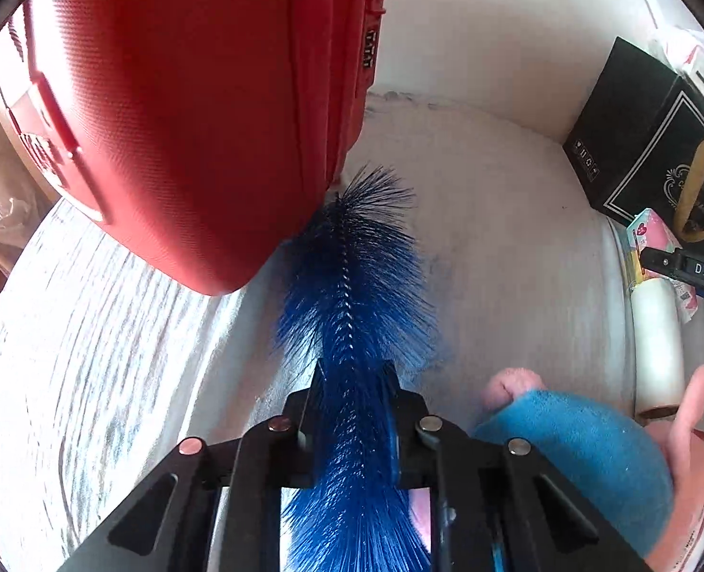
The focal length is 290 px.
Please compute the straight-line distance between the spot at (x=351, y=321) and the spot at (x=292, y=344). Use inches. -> 1.3 in or so.
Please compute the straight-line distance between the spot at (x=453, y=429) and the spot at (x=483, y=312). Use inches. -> 3.6 in or so.
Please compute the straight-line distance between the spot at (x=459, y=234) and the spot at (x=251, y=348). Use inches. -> 5.4 in or so.
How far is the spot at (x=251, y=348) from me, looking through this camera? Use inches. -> About 5.1 in from the camera.
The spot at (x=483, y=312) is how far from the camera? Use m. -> 0.150 m or so.
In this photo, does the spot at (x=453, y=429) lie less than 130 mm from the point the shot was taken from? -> yes
